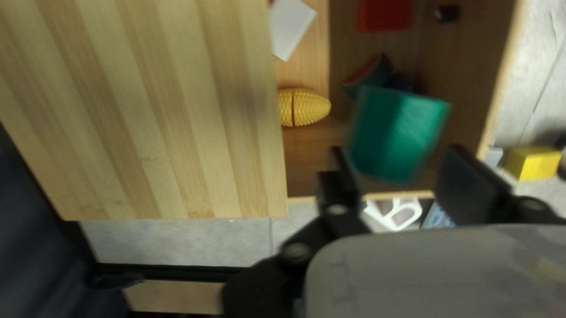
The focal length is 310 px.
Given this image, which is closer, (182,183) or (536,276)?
(536,276)

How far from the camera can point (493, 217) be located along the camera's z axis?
119mm

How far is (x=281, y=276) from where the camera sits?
3.98 inches

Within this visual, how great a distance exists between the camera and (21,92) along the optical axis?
20.2cm

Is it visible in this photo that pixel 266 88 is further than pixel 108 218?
No

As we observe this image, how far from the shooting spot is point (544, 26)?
31.2 centimetres

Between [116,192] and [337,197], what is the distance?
192 millimetres

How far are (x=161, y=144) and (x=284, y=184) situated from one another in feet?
0.302

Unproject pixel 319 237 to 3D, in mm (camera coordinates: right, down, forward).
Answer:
(13, 25, 111)

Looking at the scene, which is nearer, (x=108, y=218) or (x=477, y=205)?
(x=477, y=205)

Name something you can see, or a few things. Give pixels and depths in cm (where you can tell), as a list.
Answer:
- pale-wood cabinet (148, 117): 20.9 cm
- open wooden drawer (460, 73): 24.2 cm
- solid green block (396, 132)

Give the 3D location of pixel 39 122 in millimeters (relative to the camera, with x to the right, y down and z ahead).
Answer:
(-163, -28, 214)

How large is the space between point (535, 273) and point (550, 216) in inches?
1.89

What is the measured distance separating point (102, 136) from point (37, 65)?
54 millimetres

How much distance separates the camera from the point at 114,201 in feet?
0.830

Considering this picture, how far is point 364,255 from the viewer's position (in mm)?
80

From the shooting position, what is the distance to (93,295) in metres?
0.722

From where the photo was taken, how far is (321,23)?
313 millimetres
